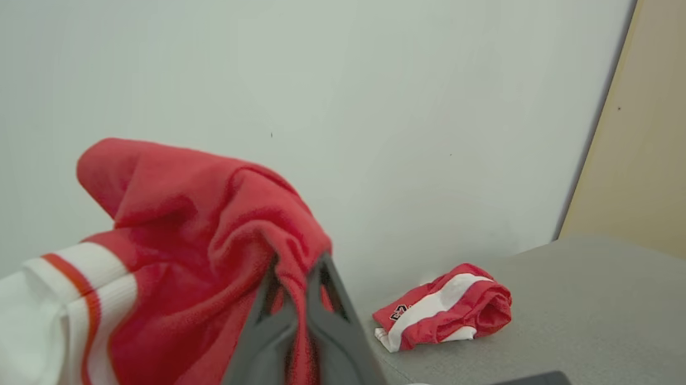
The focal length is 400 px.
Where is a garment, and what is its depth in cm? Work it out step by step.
Pixel: (454, 309)
Edges: (377, 322), (509, 291)
Size in pixels = sqrt((509 - 377)^2 + (322 - 291)^2) = 136 px
Physical size: about 19.5 cm
Depth = focal length * physical size / size in pixels = 400 * 19.5 / 136 = 57.4 cm
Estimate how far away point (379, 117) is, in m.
0.862
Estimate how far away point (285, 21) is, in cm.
66.4
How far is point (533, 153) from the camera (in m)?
1.300
